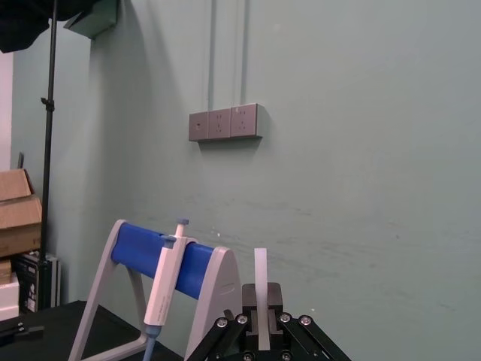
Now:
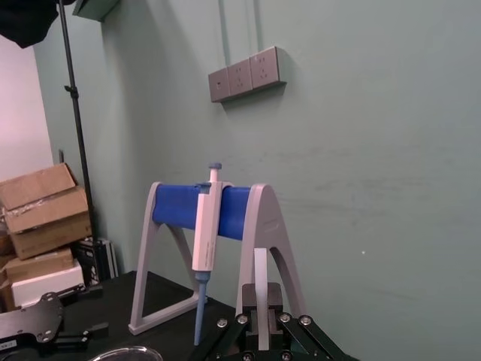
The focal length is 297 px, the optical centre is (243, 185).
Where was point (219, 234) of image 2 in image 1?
[176, 288]
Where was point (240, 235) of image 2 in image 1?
[197, 294]
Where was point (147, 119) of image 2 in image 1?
[121, 142]
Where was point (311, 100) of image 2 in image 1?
[282, 158]
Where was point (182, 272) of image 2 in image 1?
[131, 303]
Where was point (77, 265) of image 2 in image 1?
[15, 281]
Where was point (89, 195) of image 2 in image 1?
[45, 208]
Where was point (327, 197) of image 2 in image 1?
[286, 251]
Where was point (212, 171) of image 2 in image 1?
[179, 225]
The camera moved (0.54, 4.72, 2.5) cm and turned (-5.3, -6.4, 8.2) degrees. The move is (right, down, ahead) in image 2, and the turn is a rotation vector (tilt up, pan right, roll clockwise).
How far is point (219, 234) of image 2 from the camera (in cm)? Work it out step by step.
Same point in image 1: (176, 288)
Lens distortion: small
Without the rotation = (176, 288) rotated by (5.3, 6.4, -8.2) degrees = (224, 263)
Shift in y = 263 - 234 = 29 px
Pixels from centre = 263 - 185 = 78 px
Depth = (focal length * move down - pixels from centre * move ahead) / shift = (297 * 4.72 - 78 * 2.5) / 29 = (1401.84 - 195) / 29 = 1206.84 / 29 = 41.6 cm
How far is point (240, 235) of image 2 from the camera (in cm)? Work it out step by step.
Same point in image 1: (197, 294)
Lens distortion: small
Without the rotation = (197, 294) rotated by (5.3, 6.4, -8.2) degrees = (245, 266)
Shift in y = 266 - 235 = 31 px
Pixels from centre = 266 - 185 = 81 px
Depth = (focal length * move down - pixels from centre * move ahead) / shift = (297 * 4.72 - 81 * 2.5) / 31 = (1401.84 - 202.5) / 31 = 1199.34 / 31 = 38.7 cm
